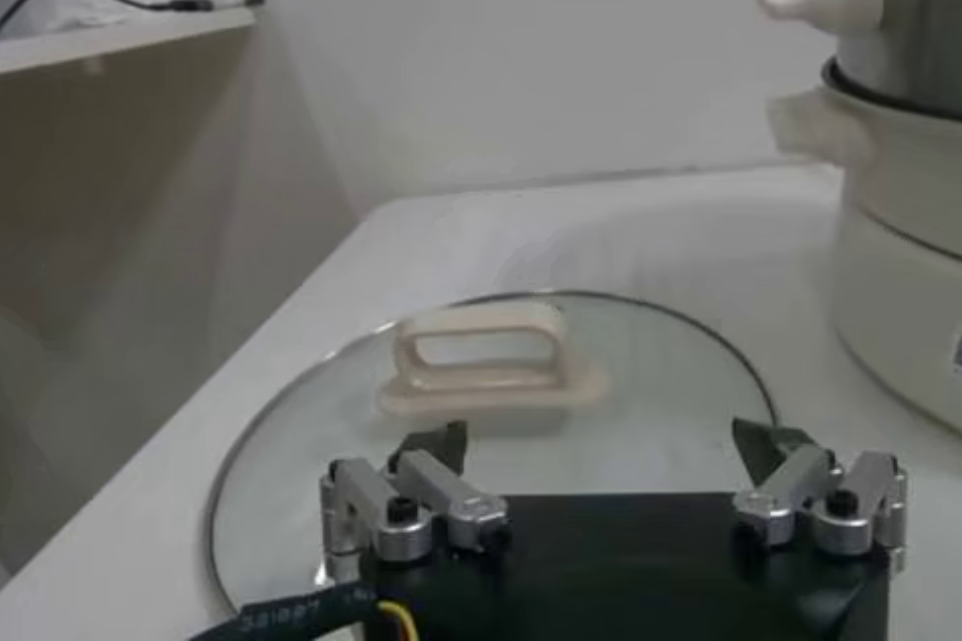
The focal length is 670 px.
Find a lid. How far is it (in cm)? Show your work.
Pixel: (638, 438)
Edges: (211, 488), (747, 361)
Apparent span = √((747 − 211)² + (488 − 361)²) = 551 px
True span ≈ 28.5 cm
Depth = focal length × true span / apparent span = 670 × 28.5 / 551 = 34.7 cm
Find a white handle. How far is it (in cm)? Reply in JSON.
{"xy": [817, 132], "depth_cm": 31.0}
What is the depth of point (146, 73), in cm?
68.0
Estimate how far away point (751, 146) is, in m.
0.663
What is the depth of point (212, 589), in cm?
27.2
